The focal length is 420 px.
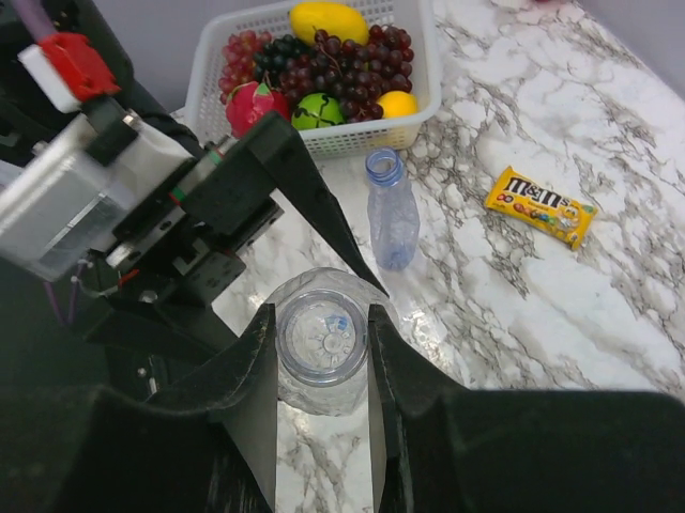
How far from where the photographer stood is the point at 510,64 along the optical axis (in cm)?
64.6

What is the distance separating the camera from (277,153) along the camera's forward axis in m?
0.185

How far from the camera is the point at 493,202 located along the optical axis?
1.795 feet

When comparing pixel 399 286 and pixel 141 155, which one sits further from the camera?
pixel 399 286

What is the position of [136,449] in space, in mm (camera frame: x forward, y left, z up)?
(31, 16, -14)

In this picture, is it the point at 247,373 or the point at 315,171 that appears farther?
the point at 315,171

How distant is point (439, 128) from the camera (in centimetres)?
62.4

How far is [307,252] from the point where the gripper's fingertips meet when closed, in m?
0.439

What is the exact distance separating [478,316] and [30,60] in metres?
0.477

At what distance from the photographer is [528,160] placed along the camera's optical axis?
22.67 inches

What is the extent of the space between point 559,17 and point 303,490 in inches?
31.82

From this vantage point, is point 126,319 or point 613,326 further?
point 613,326

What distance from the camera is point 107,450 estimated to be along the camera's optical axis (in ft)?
0.107

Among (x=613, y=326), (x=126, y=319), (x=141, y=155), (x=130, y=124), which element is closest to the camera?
(x=130, y=124)

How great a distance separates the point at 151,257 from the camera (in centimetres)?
21.8

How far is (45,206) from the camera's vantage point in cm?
12.6

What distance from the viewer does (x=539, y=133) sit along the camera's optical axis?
1.934ft

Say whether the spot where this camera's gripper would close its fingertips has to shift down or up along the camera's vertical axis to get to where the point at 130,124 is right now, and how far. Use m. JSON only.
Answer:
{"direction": "up", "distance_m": 0.064}

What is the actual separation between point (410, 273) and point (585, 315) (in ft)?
0.690

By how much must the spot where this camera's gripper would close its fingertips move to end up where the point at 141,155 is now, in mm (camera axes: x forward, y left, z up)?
(10, 72, 59)

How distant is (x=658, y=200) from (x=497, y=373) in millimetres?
303

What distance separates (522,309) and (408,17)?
456 millimetres

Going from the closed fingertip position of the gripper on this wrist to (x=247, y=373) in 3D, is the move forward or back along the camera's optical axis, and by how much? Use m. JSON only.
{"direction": "back", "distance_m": 0.061}

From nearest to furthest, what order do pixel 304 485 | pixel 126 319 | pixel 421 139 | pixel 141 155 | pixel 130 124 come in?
pixel 304 485 → pixel 130 124 → pixel 141 155 → pixel 126 319 → pixel 421 139

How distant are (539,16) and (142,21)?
0.625 meters

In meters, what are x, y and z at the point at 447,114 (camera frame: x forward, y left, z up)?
(0.630, -0.154, 0.217)

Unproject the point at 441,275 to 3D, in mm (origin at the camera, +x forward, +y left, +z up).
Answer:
(537, -123, -21)
